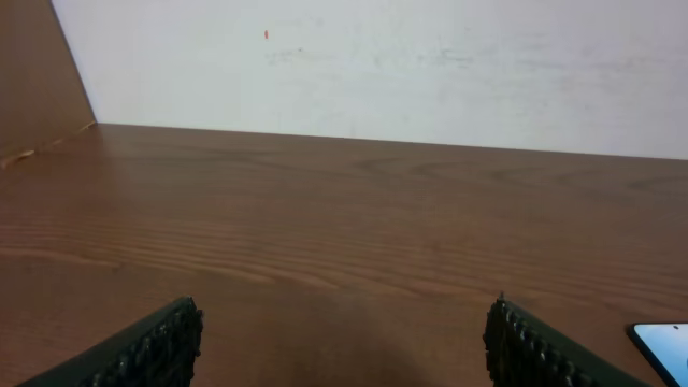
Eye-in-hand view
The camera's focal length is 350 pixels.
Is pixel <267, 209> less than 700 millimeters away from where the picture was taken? Yep
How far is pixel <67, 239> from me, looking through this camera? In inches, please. 14.6
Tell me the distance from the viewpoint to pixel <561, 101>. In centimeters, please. 54.8
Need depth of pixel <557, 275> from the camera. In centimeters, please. 34.0
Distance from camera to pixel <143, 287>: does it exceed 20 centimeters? Yep
